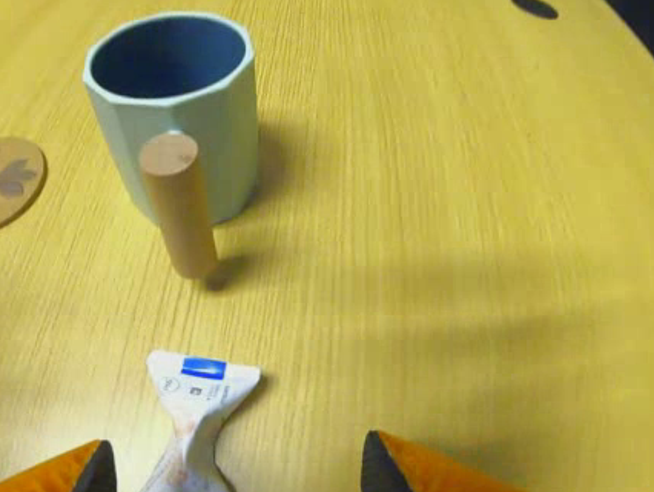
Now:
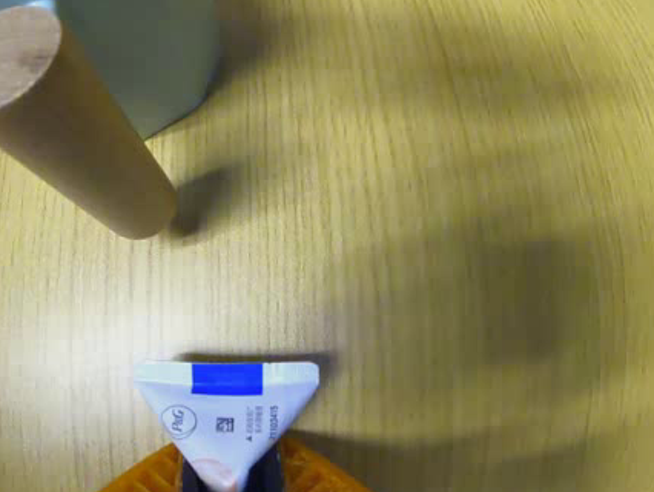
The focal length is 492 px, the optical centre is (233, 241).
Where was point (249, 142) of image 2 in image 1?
[264, 242]
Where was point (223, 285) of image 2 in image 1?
[233, 324]
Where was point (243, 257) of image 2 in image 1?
[250, 310]
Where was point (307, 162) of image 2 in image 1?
[300, 260]
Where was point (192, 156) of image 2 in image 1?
[228, 244]
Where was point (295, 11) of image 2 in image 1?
[310, 164]
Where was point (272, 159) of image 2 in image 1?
[277, 254]
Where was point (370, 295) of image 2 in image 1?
[323, 340]
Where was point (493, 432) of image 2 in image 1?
[399, 441]
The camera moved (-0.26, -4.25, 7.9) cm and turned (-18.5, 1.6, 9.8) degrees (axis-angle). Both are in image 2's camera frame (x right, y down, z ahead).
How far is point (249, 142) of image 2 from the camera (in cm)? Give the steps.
Match in image 1: (264, 242)
Lens distortion: too large to triangulate
Depth by eye: about 14.1 cm
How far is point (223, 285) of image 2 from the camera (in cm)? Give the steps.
Match in image 1: (233, 324)
Lens distortion: too large to triangulate
Depth by eye: about 13.3 cm
